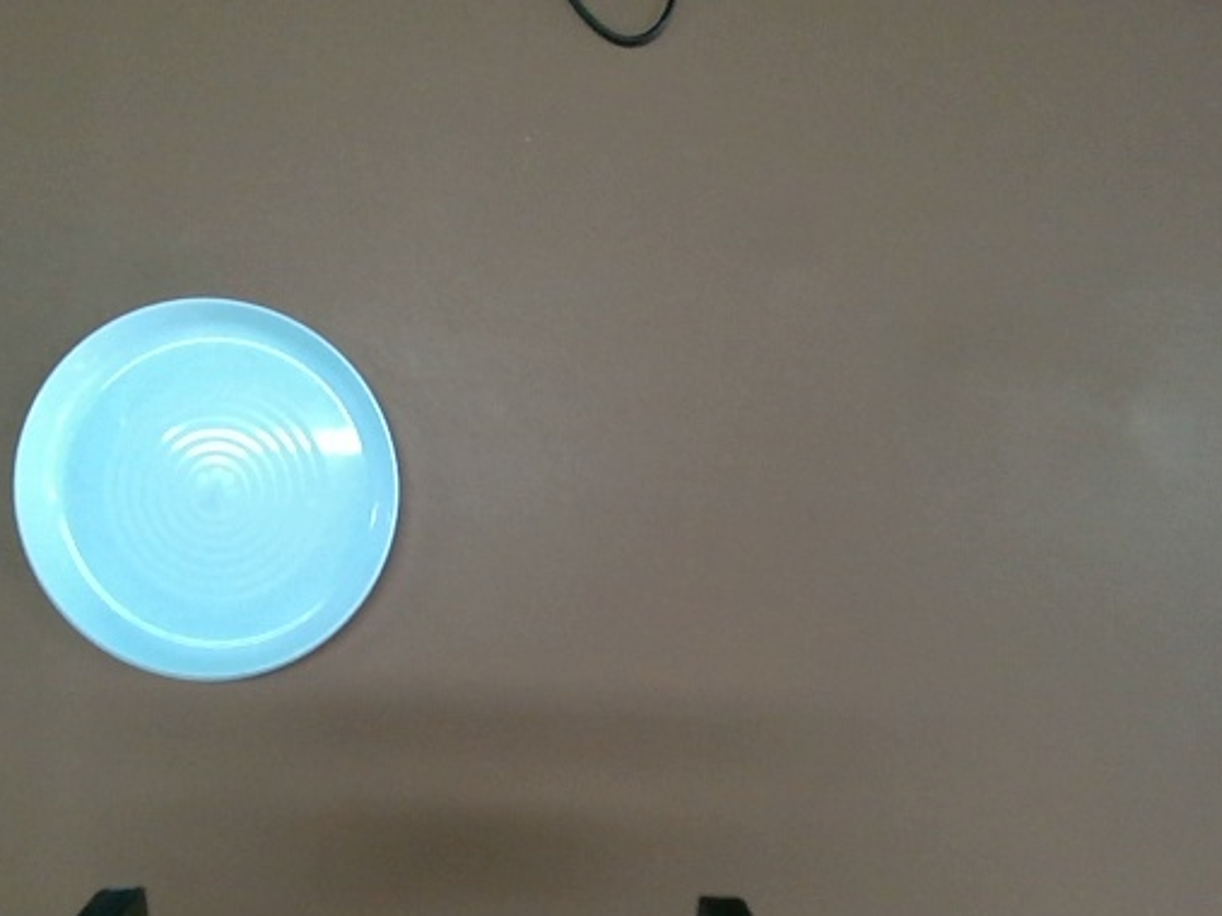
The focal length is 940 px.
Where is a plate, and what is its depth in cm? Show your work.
Location: (210, 480)
Edge pixels: (15, 489), (398, 489)
Size in the image = 398 - 15 = 383 px
True size ≈ 18.8 cm
Depth = focal length · true size / size in the image = 940 · 18.8 / 383 = 46.1 cm
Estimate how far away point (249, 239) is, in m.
0.465
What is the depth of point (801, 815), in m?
0.495
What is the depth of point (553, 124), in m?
0.468
